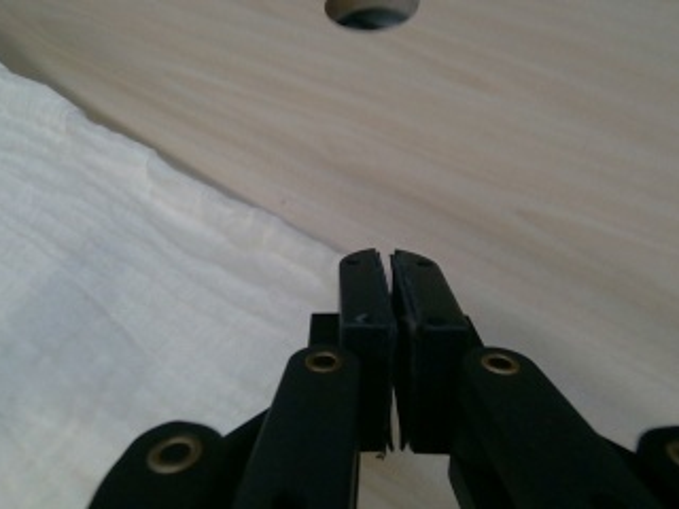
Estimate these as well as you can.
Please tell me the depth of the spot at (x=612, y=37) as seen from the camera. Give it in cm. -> Approximately 20.6cm.
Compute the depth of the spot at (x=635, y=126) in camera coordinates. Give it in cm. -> Approximately 18.0cm.
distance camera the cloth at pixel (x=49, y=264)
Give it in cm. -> Approximately 17.7cm.
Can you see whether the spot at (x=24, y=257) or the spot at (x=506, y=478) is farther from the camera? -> The spot at (x=24, y=257).
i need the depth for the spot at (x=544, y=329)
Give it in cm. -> Approximately 14.4cm.
